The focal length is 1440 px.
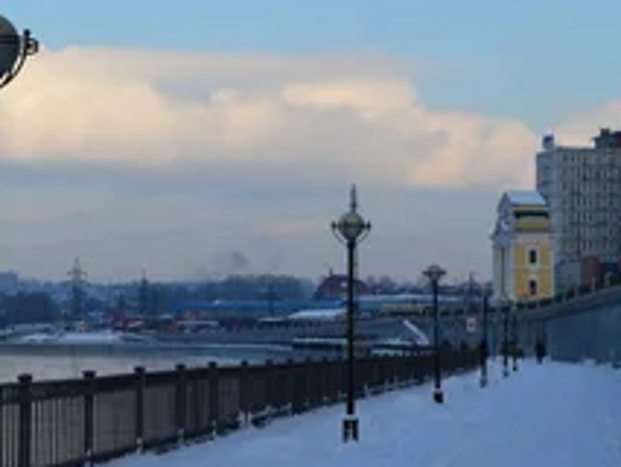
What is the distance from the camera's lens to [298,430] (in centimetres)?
2687

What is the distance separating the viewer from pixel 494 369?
81.3 meters

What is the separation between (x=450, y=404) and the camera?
39.1m

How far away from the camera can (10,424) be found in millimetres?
16600

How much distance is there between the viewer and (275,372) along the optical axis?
30.7 m

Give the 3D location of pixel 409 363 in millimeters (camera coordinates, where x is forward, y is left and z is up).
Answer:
(55807, -3729, -4969)

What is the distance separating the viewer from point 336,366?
37.5 meters

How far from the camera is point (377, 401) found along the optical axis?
40.7 metres

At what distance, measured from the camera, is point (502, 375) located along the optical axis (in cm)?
6882

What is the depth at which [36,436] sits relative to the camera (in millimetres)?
17291
